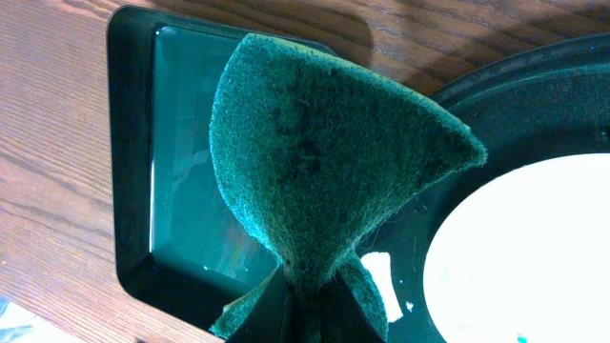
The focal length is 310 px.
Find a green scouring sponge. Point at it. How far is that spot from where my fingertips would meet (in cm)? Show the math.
Where the fingertips would meet: at (304, 281), depth ≈ 9.5 cm
Green scouring sponge: at (334, 143), depth ≈ 7.9 cm
Forward = object depth − fingertip depth = 7.9 − 9.5 = -1.6 cm
Right of the fingertips ≈ 0.8 cm
Down from the fingertips ≈ -4.1 cm
Straight-line distance = √(forward² + right² + down²) = √((-1.6)² + 0.8² + (-4.1)²) = 4.5 cm
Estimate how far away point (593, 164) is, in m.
0.19
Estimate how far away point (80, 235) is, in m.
0.38
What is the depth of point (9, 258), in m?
0.44
